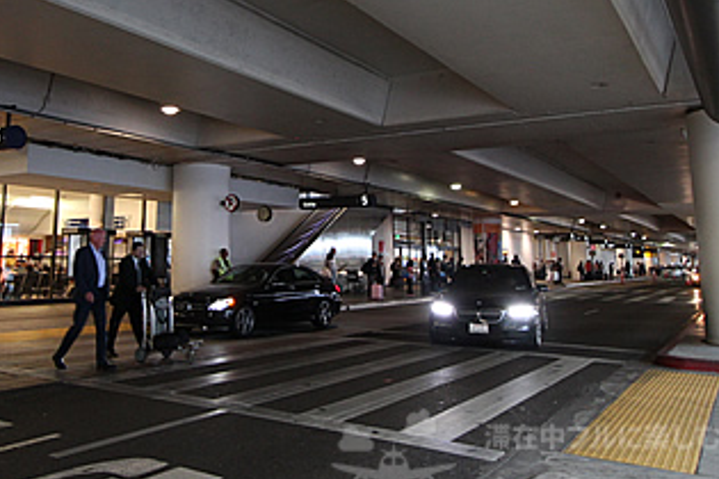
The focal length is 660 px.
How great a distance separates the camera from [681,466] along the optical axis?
551cm

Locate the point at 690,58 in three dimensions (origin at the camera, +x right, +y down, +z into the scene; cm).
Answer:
(384, -218, 814)

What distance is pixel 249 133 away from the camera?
1683 centimetres

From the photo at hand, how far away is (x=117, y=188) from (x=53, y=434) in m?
15.4

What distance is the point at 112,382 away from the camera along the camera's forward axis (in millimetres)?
8775

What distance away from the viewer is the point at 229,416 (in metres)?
7.08

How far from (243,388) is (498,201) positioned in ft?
95.4

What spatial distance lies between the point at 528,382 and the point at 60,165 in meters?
14.1

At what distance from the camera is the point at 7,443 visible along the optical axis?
226 inches

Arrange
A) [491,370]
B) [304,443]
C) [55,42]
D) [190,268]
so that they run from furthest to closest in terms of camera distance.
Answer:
1. [190,268]
2. [491,370]
3. [55,42]
4. [304,443]

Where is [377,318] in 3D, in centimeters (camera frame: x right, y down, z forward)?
(42, 223, 2017)

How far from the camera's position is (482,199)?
35.2 m

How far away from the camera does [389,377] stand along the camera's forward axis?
9694 millimetres

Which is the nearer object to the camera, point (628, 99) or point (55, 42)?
point (55, 42)

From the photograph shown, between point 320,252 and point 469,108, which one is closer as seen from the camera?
point 469,108

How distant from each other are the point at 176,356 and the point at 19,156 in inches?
366

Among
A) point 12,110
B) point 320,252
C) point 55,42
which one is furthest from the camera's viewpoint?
point 320,252

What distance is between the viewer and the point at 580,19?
8.68m

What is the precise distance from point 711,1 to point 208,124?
44.7 ft

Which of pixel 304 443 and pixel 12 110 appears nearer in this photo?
pixel 304 443

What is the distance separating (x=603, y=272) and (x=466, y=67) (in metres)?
59.1

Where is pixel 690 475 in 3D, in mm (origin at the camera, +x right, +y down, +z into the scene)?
(2290, 1626, 5271)

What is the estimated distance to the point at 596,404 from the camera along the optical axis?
26.5 ft
